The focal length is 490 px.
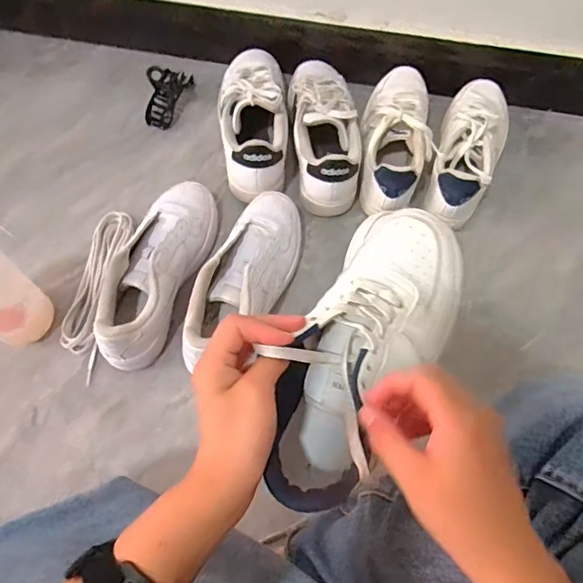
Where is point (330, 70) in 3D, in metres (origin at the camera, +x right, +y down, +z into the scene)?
(0.059, -0.335, 0.747)

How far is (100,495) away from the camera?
0.402 metres

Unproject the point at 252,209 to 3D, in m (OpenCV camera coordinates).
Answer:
(-0.050, -0.105, 0.633)

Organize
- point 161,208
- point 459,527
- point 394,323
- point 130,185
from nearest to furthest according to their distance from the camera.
1. point 459,527
2. point 394,323
3. point 161,208
4. point 130,185

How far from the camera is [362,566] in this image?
1.276 ft

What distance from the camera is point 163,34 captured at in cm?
86.0

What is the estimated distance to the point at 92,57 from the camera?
834 mm

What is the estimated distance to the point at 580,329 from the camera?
61.9 centimetres

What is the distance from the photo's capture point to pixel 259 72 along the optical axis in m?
0.717

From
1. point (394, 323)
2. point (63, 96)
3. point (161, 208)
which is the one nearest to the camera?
point (394, 323)

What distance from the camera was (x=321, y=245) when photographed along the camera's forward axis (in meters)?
0.675

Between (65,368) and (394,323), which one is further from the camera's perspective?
(65,368)

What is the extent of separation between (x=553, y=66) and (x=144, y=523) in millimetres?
794

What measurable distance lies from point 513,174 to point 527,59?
176 millimetres

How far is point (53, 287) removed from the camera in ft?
2.130

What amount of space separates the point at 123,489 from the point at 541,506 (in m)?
0.319

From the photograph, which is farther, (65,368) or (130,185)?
(130,185)

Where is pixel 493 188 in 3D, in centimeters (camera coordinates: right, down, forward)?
(29.5, -15.0, 71.9)

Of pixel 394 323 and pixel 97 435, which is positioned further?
pixel 97 435

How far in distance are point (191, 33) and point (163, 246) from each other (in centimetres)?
48.7

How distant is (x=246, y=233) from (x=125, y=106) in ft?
1.128

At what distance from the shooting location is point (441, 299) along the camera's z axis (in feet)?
1.263

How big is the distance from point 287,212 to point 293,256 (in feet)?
0.191
